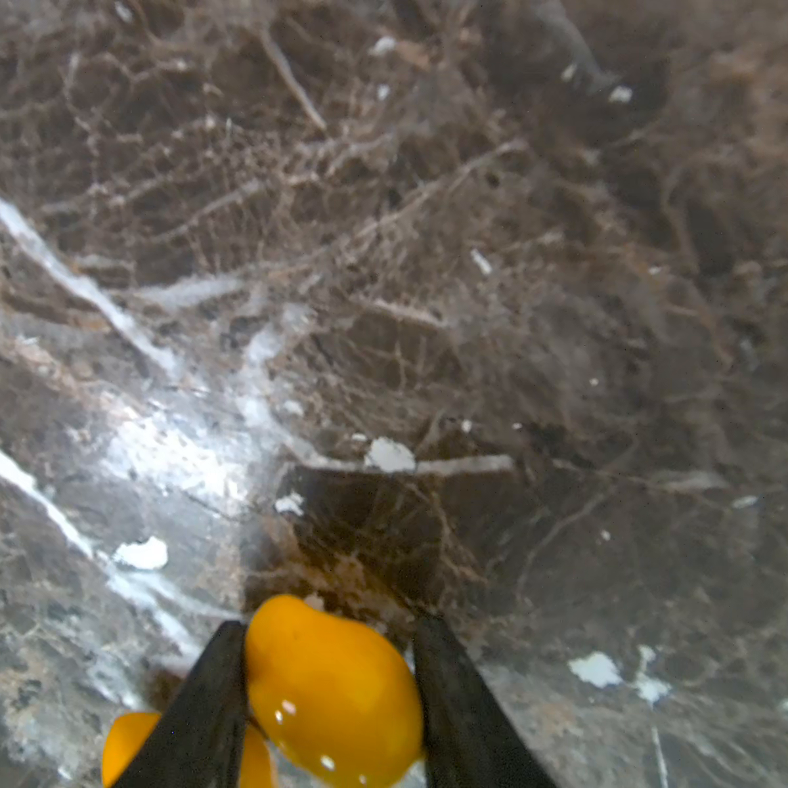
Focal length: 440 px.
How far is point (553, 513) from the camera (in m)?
0.089
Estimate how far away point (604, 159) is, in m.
0.075
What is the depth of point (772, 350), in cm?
7.9
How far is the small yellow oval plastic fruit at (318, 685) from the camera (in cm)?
7.9
